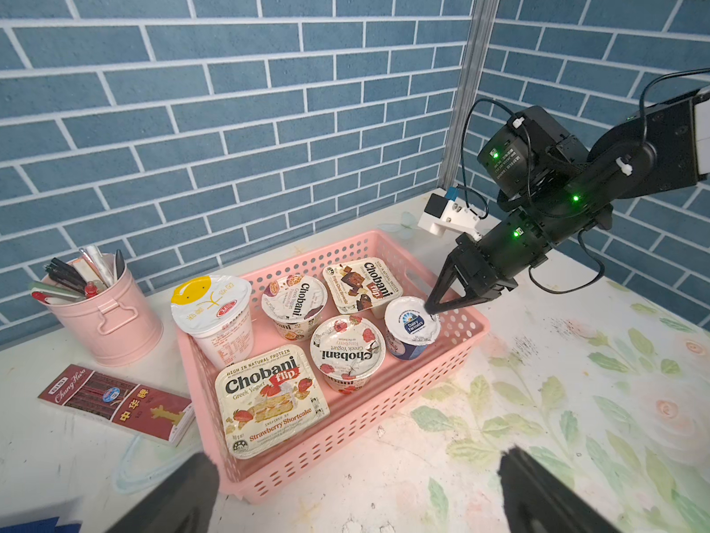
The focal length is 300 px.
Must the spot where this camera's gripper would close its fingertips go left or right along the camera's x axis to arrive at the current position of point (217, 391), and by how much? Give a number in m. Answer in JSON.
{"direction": "left", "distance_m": 0.158}

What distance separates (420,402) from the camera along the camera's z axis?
377 mm

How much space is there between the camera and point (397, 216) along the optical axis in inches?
27.73

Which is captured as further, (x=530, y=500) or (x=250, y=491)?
(x=250, y=491)

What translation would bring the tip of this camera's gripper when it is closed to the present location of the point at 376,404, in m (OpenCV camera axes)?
(0.022, 0.082, 0.217)

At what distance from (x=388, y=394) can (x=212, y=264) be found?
1.450 ft

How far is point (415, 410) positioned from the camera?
37.0 centimetres

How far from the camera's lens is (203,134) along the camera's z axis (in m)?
0.473

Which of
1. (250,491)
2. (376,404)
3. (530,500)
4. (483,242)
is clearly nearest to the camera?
(530,500)

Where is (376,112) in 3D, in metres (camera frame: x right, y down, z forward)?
(0.045, -0.294, 0.630)

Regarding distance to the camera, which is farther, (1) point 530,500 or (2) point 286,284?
(2) point 286,284

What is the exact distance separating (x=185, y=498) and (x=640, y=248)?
30.07 inches

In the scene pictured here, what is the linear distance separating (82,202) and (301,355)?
37.6 cm

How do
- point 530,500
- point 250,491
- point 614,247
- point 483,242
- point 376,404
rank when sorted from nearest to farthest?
1. point 530,500
2. point 250,491
3. point 376,404
4. point 483,242
5. point 614,247

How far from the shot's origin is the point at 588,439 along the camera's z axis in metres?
0.348

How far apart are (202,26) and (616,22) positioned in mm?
636

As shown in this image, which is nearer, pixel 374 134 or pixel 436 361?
pixel 436 361

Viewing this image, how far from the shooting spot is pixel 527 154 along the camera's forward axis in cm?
29.7

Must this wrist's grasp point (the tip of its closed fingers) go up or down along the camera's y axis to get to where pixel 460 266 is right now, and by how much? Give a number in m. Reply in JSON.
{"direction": "up", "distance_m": 0.055}

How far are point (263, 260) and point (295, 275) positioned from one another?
0.152 m

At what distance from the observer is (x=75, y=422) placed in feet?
1.165

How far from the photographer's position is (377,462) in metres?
0.326

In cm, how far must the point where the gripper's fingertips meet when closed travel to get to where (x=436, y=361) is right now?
26.6

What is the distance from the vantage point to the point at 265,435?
0.997 ft

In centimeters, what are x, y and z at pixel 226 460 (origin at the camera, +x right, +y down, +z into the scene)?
(-12.1, 17.0, 27.0)

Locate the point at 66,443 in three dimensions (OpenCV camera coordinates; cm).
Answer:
(-33.8, 19.4, 33.7)

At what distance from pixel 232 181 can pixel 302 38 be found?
23.9 centimetres
